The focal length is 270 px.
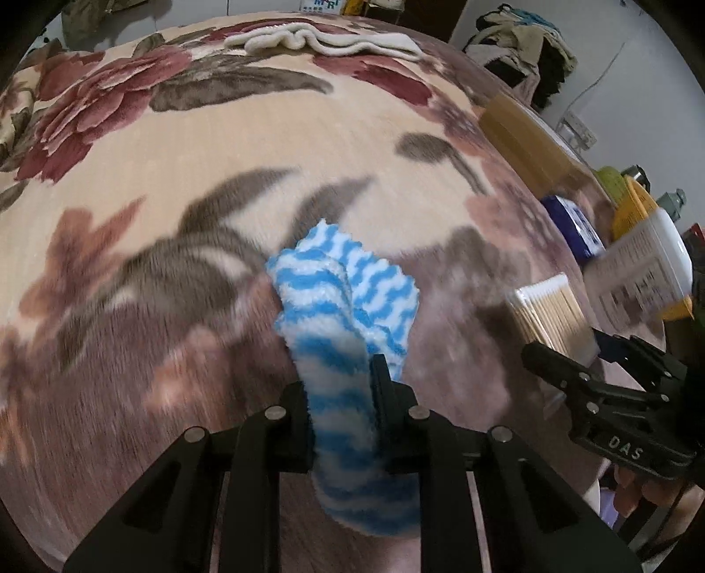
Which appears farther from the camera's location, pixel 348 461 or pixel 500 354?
pixel 500 354

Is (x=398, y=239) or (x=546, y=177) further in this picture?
(x=546, y=177)

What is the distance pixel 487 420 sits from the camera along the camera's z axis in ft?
0.485

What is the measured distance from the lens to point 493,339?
7.00 inches

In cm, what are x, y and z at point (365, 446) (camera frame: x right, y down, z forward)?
(0.4, 4.8, 7.7)

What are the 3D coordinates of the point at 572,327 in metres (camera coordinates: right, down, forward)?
(0.149, 0.022, 0.139)

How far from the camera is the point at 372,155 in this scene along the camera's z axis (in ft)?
0.738

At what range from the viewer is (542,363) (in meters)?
0.124

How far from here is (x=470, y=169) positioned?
0.250 meters

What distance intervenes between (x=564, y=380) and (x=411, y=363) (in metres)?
0.095

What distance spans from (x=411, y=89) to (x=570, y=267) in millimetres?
319

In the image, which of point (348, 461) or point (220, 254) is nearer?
point (348, 461)

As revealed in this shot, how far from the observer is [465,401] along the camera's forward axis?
0.507ft

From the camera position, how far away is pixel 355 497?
2.80 inches

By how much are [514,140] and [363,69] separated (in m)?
0.249

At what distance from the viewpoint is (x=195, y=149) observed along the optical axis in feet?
0.669

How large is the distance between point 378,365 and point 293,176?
0.157m
